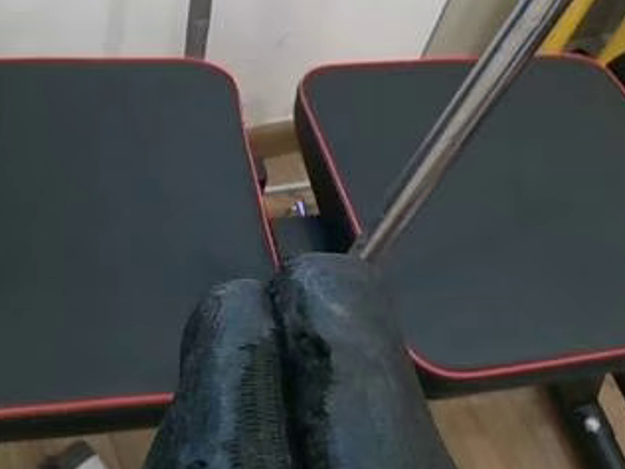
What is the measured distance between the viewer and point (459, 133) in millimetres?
423

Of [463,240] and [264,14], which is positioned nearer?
[463,240]

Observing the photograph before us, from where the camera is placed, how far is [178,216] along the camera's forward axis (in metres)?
0.50

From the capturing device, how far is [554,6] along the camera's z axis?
0.36 m

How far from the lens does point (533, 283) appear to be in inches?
20.96

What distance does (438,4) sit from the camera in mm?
1056

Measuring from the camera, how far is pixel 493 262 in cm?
53.6

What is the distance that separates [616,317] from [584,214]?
84mm

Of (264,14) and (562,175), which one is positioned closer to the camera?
(562,175)

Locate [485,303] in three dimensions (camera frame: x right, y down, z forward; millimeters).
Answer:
(107, 42, 515)

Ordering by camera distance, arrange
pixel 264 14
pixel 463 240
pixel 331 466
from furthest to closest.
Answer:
pixel 264 14 → pixel 463 240 → pixel 331 466

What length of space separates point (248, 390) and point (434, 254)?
0.46 meters

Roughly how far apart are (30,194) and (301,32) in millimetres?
576

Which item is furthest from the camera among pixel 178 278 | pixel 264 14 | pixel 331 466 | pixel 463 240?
pixel 264 14

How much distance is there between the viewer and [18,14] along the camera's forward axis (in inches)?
30.75

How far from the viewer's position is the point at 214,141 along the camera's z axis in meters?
0.54

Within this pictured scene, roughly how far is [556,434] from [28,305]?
2.423ft

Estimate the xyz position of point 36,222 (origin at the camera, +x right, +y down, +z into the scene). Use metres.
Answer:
(-0.168, -0.007, 0.473)

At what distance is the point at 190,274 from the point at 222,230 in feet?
0.13

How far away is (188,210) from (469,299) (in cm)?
18.5

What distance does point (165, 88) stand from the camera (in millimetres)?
563

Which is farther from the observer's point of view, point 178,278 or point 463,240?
point 463,240

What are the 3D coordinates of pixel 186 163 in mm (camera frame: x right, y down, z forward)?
(-84, -48, 527)
